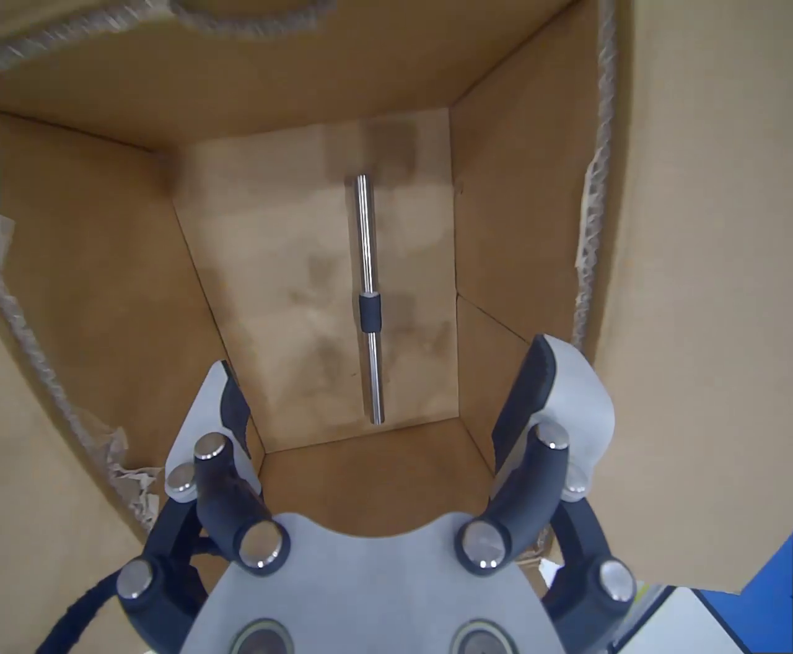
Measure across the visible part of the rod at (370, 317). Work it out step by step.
Actual span: about 23.2 cm
Endpoints: (360, 175), (378, 424)
Span in pixels = sqrt((378 - 360)^2 + (424 - 175)^2) = 250 px
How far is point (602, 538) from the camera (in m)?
0.073
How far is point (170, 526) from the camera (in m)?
0.076
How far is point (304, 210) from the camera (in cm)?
23.5
